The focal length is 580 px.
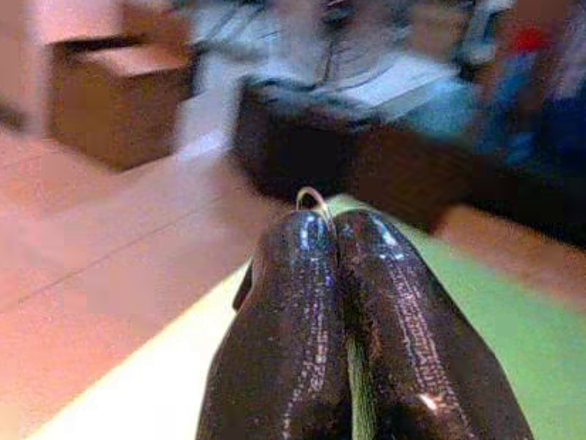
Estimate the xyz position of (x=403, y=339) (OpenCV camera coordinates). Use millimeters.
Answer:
(12, 13, 64)

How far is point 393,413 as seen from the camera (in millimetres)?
61

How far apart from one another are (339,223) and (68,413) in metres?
0.326

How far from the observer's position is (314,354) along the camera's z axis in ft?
0.205

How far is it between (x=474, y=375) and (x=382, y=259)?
0.019 meters

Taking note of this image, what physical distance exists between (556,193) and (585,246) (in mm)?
97

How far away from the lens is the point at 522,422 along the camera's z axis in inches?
2.50

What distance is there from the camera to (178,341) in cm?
42.7

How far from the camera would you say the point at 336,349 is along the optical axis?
0.065 meters

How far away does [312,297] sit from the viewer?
70 millimetres

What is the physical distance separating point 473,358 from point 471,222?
2.919 ft

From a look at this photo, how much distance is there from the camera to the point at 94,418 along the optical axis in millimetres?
356

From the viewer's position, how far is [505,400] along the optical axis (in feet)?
0.206

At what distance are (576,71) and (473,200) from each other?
0.315 metres

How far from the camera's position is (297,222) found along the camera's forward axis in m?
0.087

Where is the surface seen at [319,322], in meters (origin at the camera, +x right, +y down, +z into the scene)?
(0.003, 0.012, 0.066)

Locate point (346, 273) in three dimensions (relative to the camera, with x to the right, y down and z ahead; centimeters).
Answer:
(0.7, 0.7, 7.7)
